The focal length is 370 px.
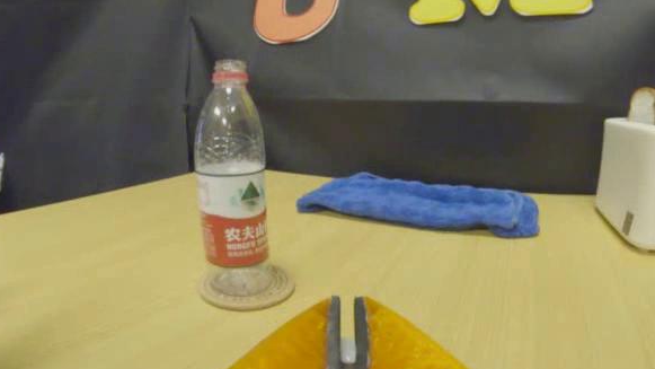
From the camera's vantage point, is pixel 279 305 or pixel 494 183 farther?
pixel 494 183

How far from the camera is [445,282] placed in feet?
1.057

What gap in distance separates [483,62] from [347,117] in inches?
12.14

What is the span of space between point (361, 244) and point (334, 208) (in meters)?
0.127

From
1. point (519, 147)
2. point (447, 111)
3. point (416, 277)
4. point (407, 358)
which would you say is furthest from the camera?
point (447, 111)

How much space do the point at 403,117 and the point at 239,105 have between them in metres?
0.454

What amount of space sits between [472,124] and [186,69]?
892 mm

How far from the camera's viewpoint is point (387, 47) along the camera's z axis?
66.2cm

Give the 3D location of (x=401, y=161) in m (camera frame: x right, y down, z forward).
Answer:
(0.146, -0.049, 0.693)

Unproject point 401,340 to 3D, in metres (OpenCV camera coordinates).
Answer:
(0.024, 0.061, 0.111)

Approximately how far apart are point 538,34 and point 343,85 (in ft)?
1.359

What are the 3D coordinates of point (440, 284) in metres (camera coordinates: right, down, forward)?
(0.105, 0.111, 0.318)

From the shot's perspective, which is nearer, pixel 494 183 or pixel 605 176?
pixel 605 176

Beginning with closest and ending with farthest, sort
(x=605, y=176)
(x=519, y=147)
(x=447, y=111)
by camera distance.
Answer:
(x=605, y=176) → (x=519, y=147) → (x=447, y=111)

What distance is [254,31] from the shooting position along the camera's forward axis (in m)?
0.863

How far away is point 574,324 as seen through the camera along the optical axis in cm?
21.6

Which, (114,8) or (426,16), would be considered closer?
(426,16)

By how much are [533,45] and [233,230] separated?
55.8 cm

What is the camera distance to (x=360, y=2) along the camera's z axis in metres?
0.679

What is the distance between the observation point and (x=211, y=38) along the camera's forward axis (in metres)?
0.946

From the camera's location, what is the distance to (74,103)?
33.33 inches

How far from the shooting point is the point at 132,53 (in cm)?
91.9

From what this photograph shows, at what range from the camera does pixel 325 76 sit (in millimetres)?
755
